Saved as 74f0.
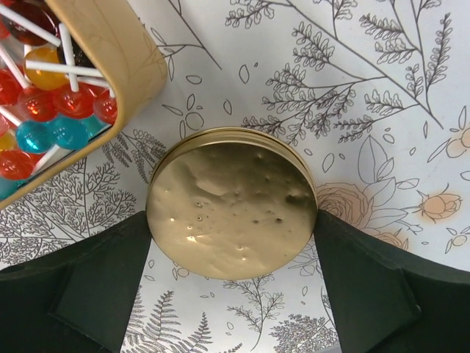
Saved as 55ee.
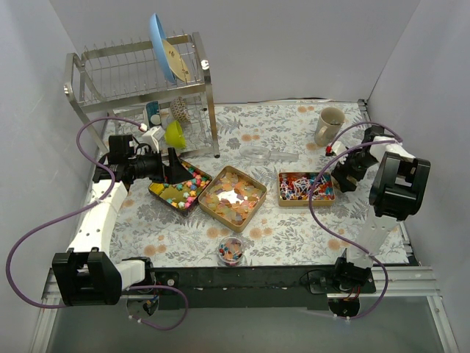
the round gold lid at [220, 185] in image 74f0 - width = 81 mm
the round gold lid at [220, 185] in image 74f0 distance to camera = 130 mm
